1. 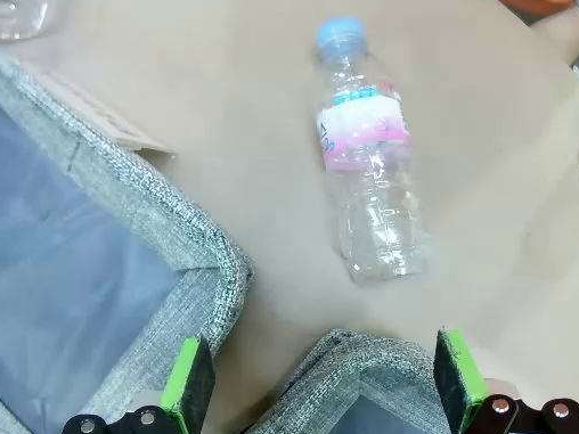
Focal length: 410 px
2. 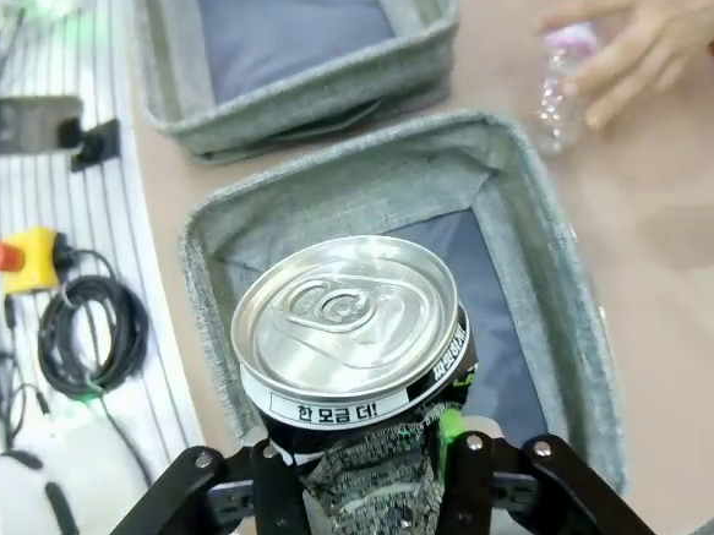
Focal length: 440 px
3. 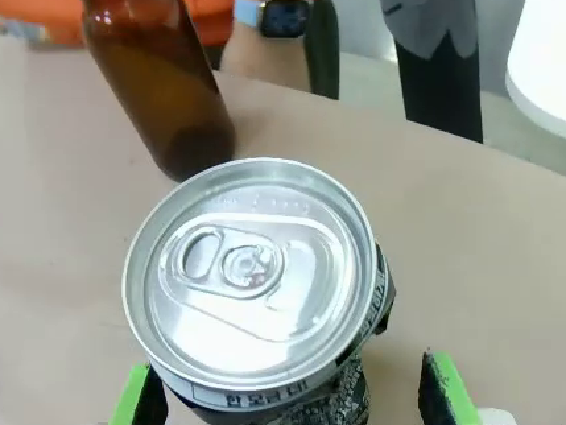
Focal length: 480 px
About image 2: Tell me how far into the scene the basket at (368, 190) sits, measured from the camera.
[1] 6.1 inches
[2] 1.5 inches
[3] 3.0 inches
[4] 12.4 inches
[4] 12.4 inches
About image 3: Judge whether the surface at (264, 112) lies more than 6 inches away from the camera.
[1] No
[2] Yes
[2] Yes
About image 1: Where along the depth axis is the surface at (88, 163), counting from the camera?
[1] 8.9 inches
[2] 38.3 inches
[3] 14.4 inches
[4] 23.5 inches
[1] 8.9 inches
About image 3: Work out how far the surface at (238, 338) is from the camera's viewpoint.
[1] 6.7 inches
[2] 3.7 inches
[2] 3.7 inches
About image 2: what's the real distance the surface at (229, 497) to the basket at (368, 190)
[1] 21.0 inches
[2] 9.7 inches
[2] 9.7 inches
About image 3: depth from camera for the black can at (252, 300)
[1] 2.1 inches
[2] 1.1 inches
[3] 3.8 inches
[3] 3.8 inches
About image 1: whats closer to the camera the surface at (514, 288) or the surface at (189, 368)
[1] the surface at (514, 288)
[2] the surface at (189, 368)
[2] the surface at (189, 368)
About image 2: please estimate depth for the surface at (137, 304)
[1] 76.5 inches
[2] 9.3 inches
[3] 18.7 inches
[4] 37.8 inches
[3] 18.7 inches
